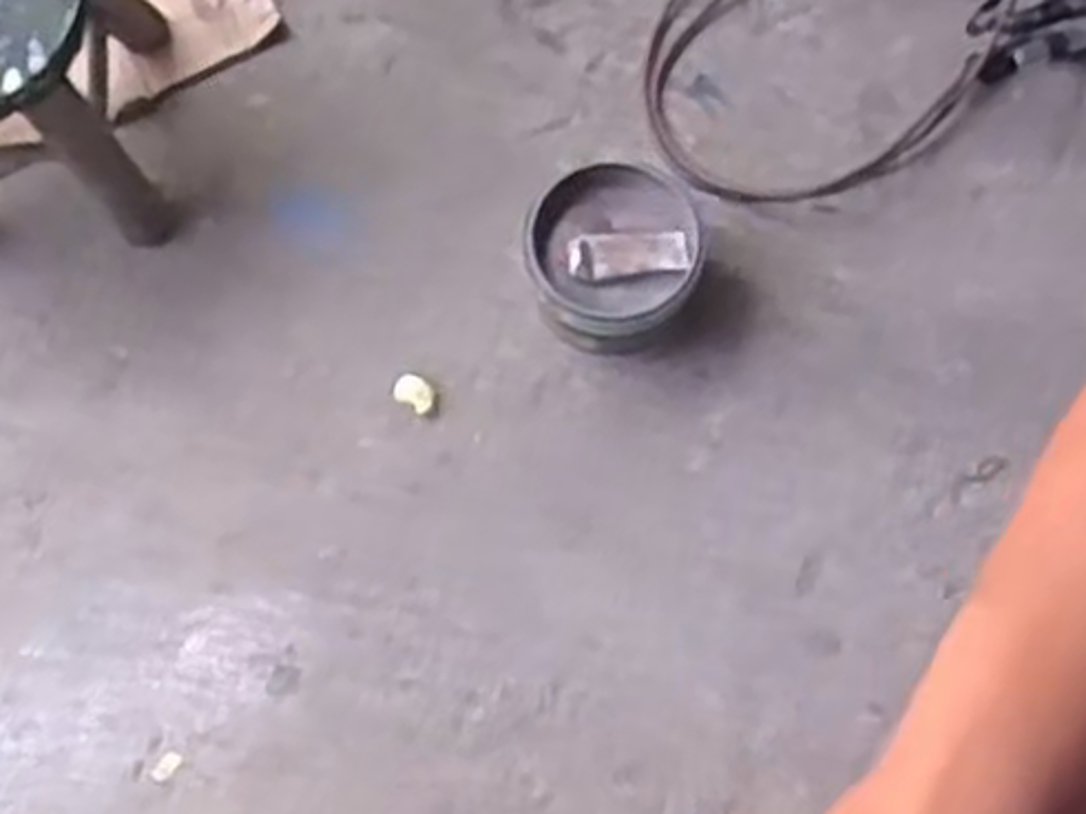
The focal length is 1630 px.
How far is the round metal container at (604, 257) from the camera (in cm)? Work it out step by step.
Opposite edges: (615, 161), (615, 353)
True size ~ 16.8 cm
Size in pixels = 353 - 161 = 192 px
Depth = focal length * true size / size in pixels = 1630 * 16.8 / 192 = 142.6 cm
